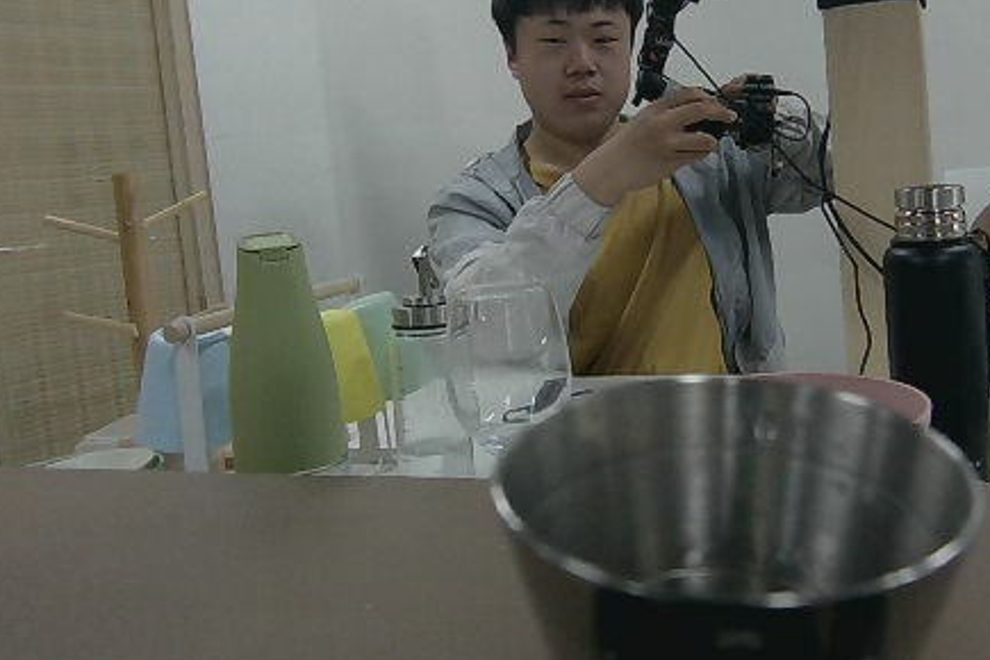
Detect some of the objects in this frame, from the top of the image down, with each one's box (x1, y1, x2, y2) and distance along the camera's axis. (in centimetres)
- green vase: [230, 232, 346, 473]; 66.7 cm
- clear drinking glass: [448, 280, 571, 453]; 63.1 cm
- pink bowl: [753, 371, 931, 426]; 68.7 cm

